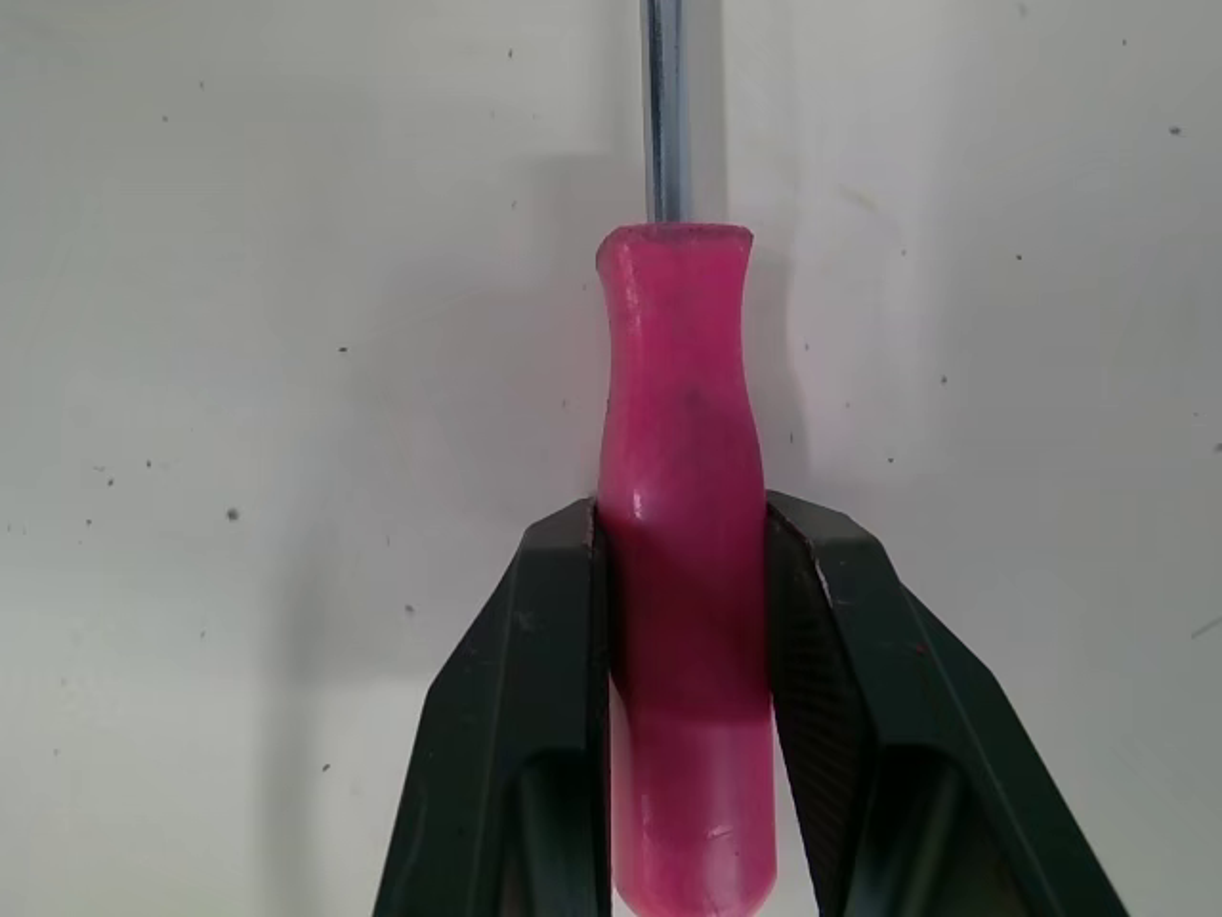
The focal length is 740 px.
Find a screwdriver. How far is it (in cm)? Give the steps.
Position in the image: (676, 344)
Edge pixels: (601, 461), (759, 456)
Apparent size = √((759 - 601)² + (461 - 456)²) = 158 px
Real size ≈ 1.9 cm
Depth = focal length × real size / apparent size = 740 × 1.9 / 158 = 8.9 cm
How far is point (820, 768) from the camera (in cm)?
7.1
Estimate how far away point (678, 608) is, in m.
0.085
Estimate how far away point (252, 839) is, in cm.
9.8
